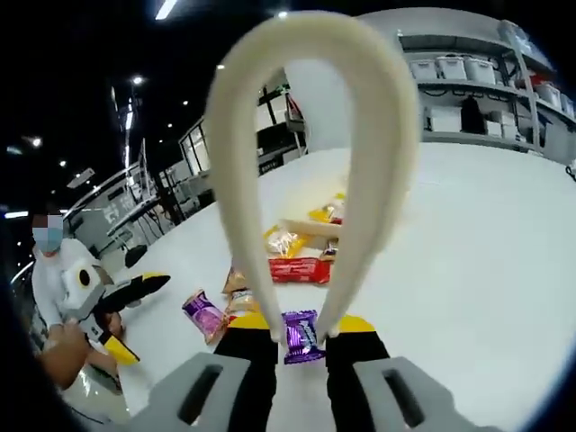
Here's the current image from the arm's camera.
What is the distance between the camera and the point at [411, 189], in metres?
0.319 m
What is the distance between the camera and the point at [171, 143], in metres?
1.968 m
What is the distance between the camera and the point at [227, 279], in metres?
0.217 m
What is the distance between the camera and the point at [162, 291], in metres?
0.248 m
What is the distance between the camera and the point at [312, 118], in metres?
2.302 m
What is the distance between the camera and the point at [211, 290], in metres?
0.225 m
